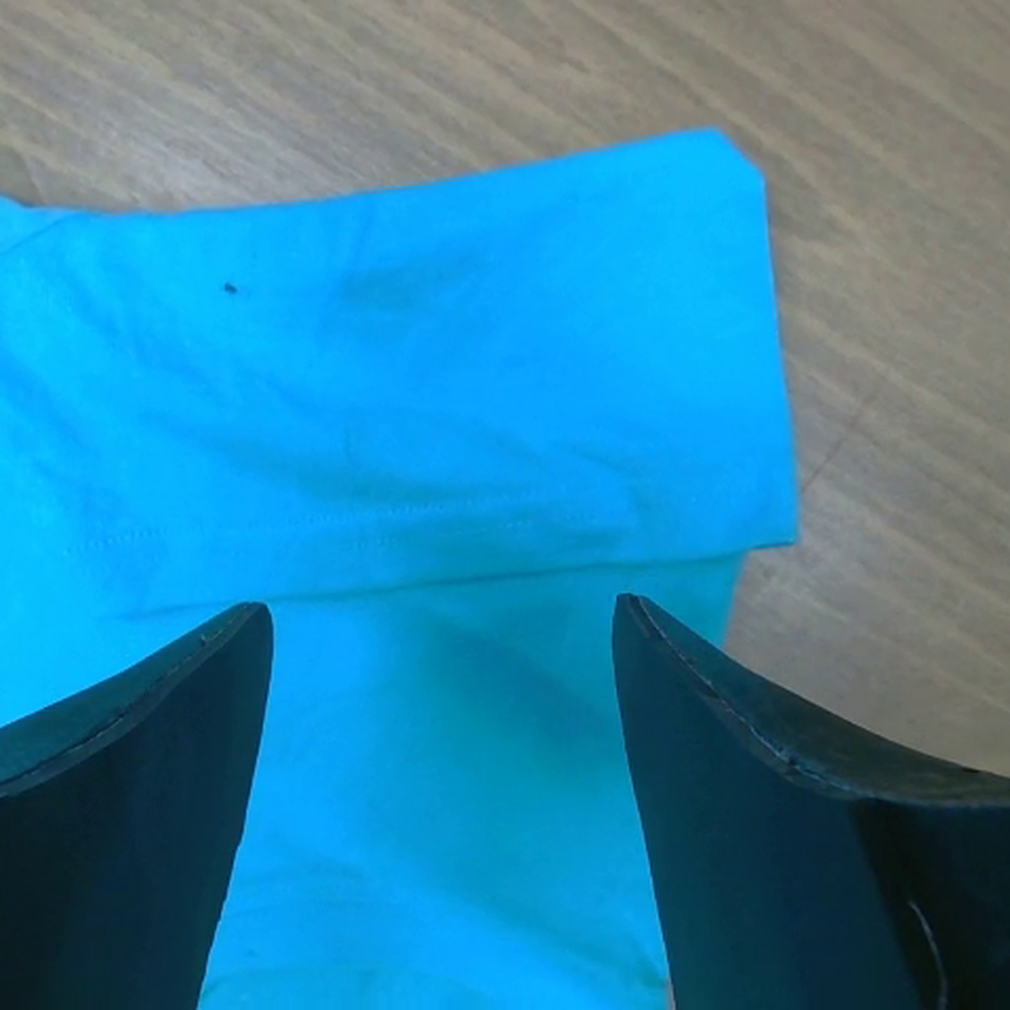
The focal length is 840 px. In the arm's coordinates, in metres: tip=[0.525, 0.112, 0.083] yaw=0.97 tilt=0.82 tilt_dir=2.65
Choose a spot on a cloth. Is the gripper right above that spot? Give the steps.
Cloth: pixel (426, 419)
Where the gripper would land: (470, 581)
Offset right in the picture ≈ -0.010 m
Offset up in the picture ≈ 0.037 m
Picture right, in the arm's axes = (cos(yaw), sin(yaw)) = (cos(0.97), sin(0.97)) = (0.565, 0.825)
Picture up, in the arm's axes = (-sin(yaw), cos(yaw)) = (-0.825, 0.565)
Move = offset right * picture right + offset up * picture up = -0.010 * (0.565, 0.825) + 0.037 * (-0.825, 0.565) = (-0.036, 0.013) m
Target = tip + move = (0.525, 0.112) + (-0.036, 0.013) = (0.489, 0.125) m
Distance to move = sqrt((-0.036)^2 + 0.013^2) = 0.038 m
Lined up (within 0.02 m)? 0.038 >= 0.02, so no
